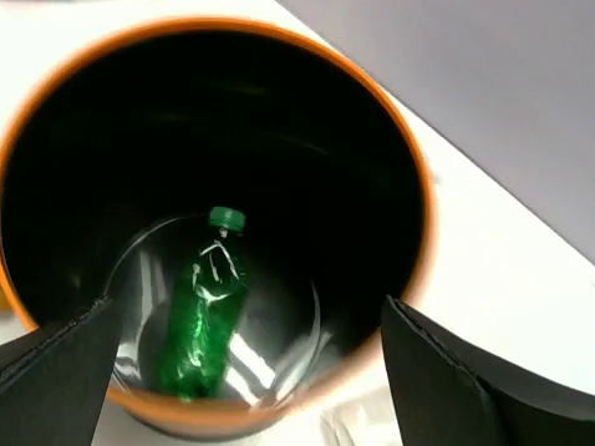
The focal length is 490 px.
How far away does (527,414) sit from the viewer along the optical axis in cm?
6.7

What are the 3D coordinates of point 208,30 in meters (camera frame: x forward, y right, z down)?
(0.287, -0.052, -0.111)

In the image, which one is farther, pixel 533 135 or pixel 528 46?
pixel 533 135

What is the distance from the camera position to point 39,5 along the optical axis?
590mm

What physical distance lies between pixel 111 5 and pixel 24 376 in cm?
63.0

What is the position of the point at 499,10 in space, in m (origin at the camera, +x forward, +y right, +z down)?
(0.475, 0.188, -0.197)

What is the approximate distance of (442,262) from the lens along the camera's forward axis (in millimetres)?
543

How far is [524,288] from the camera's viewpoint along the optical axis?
1.797 feet

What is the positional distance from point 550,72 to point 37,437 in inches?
20.34

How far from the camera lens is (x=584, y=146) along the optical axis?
1.637 feet

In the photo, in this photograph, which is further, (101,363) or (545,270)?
(545,270)

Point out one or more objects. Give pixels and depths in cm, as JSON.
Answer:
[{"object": "green bottle", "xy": [199, 315], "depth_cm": 42.6}, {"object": "bin", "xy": [421, 216], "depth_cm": 26.3}]

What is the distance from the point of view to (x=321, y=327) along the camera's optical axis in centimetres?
47.3

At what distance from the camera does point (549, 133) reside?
20.32 inches

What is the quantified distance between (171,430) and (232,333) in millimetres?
101

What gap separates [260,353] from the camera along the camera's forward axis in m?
0.46

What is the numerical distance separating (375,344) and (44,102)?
0.671ft

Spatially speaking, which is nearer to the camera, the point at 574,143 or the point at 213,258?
the point at 213,258
